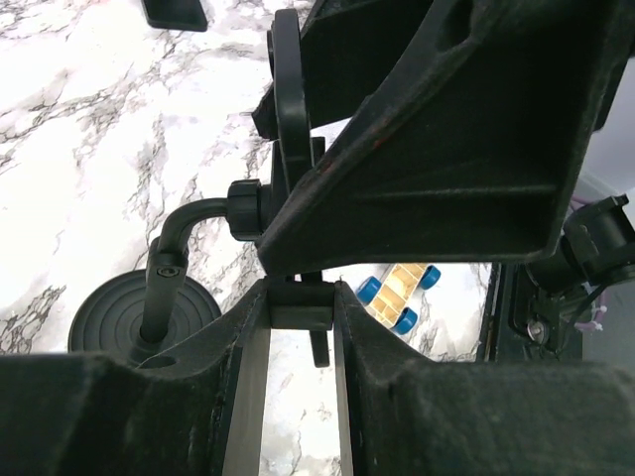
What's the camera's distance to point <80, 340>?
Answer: Somewhere near 10.8 in.
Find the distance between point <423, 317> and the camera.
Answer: Roughly 16.5 in from the viewpoint.
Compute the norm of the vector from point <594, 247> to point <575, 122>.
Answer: 16.2 in
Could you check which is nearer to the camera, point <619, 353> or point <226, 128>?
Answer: Point <226, 128> is nearer.
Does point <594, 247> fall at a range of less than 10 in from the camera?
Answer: no
